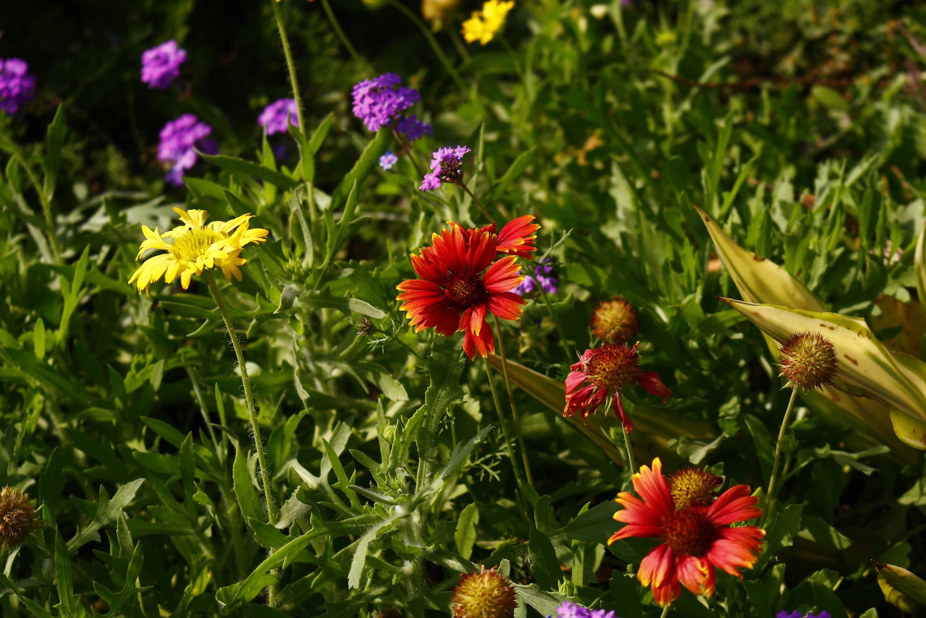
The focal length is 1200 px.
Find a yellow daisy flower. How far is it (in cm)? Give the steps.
Position in the image: (195, 249)
Edges: (129, 281), (266, 231)
Size in the image = sqrt((266 - 129)^2 + (281 - 231)^2) = 146 px
Physical size ≈ 6.1 cm
Depth = focal length * physical size / size in the image = 1200 * 6.1 / 146 = 50.1 cm
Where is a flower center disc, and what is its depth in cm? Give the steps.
Position in the image: (612, 366)
Edges: (586, 374), (637, 357)
Size in the image = sqrt((637 - 586)^2 + (374 - 357)^2) = 54 px
Physical size ≈ 2.2 cm
Depth = focal length * physical size / size in the image = 1200 * 2.2 / 54 = 48.9 cm
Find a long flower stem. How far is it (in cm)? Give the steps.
Position in the image: (248, 398)
Edges: (211, 273), (276, 521)
Size in the image = sqrt((276 - 211)^2 + (521 - 273)^2) = 256 px
Physical size ≈ 11.1 cm
Depth = focal length * physical size / size in the image = 1200 * 11.1 / 256 = 52.0 cm
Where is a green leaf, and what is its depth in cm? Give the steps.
Position in the image: (251, 170)
Edges: (197, 152), (297, 184)
Size in the image = sqrt((297 - 197)^2 + (184 - 152)^2) = 105 px
Physical size ≈ 5.7 cm
Depth = focal length * physical size / size in the image = 1200 * 5.7 / 105 = 65.1 cm
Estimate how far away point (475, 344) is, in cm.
49.5
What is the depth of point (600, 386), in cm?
50.3
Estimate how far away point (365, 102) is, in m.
0.660
